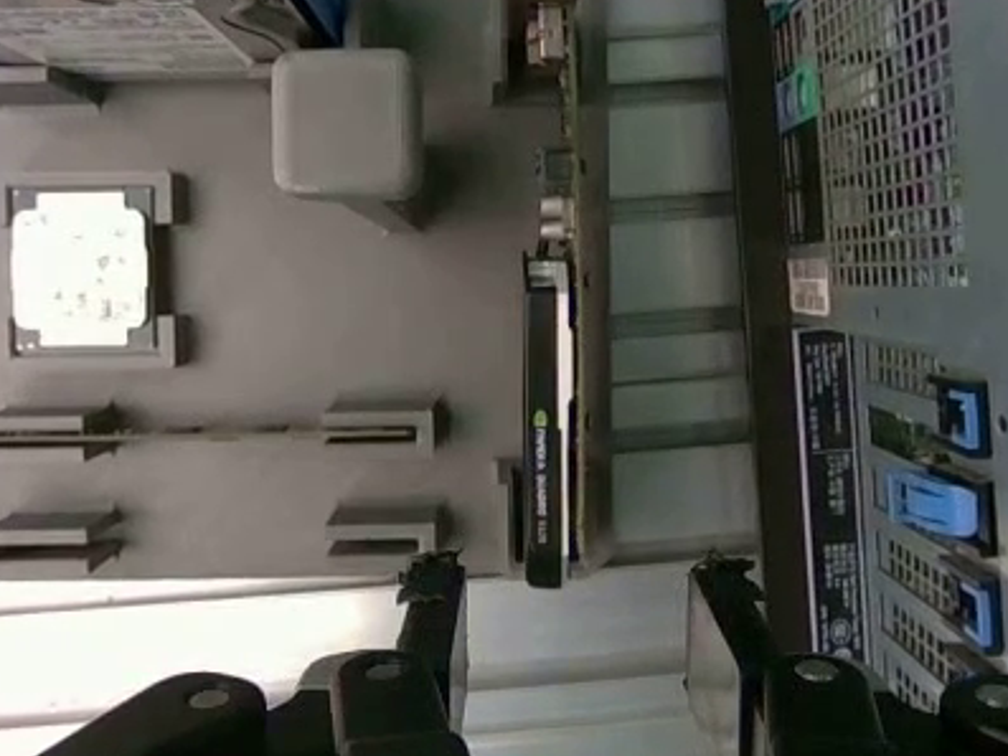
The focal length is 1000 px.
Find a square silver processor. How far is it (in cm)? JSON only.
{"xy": [79, 242], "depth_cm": 32.0}
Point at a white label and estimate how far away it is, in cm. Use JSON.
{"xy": [97, 39], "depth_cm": 26.6}
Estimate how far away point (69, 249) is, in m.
0.319
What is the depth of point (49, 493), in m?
0.335
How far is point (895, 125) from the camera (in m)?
0.237
